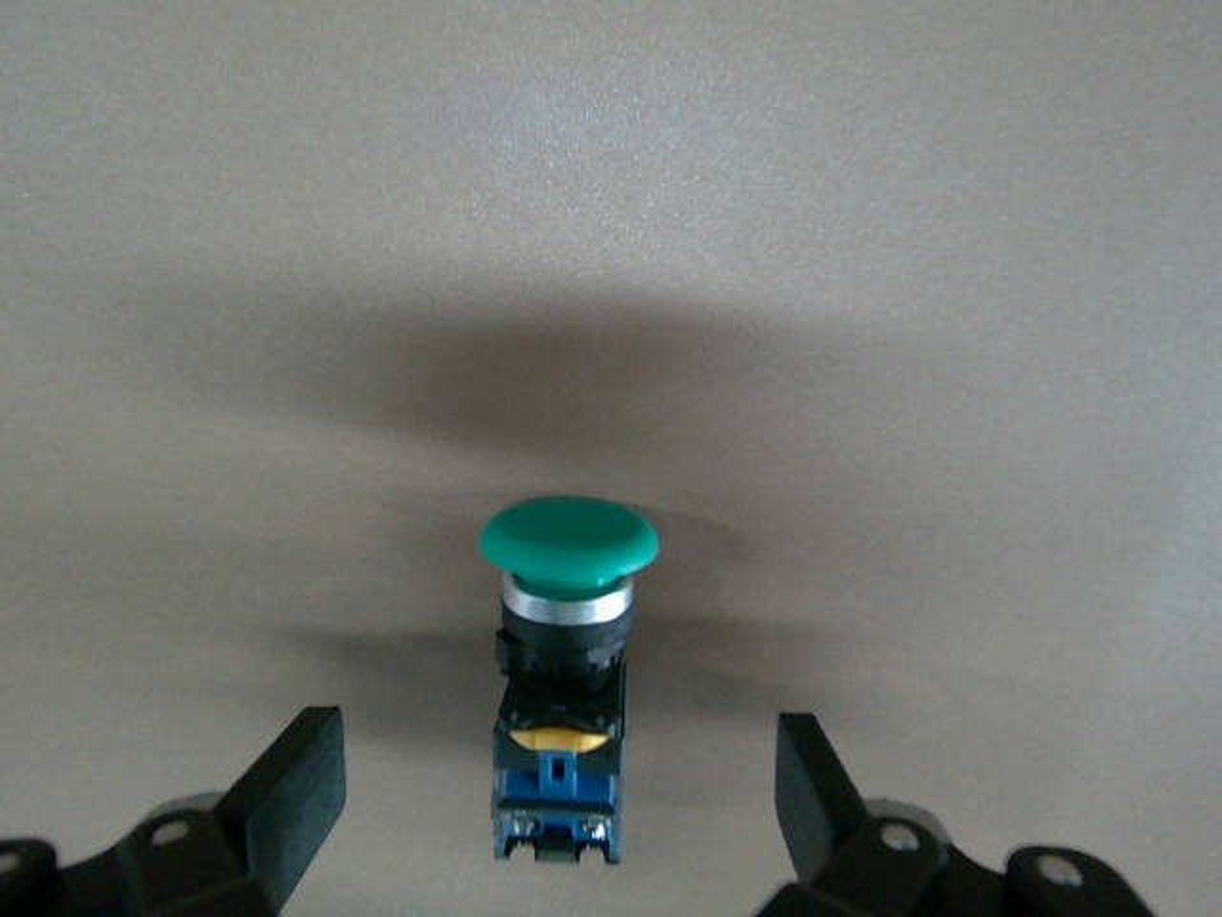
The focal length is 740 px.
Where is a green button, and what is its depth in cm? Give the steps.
Position in the image: (566, 545)
Edge pixels: (482, 548), (657, 548)
Size in pixels = 657 - 482 = 175 px
Real size ≈ 3.8 cm
Distance = focal length × real size / size in pixels = 740 × 3.8 / 175 = 16.1 cm
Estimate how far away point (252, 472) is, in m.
0.18
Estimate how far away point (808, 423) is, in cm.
17.4
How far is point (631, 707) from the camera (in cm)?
19.4
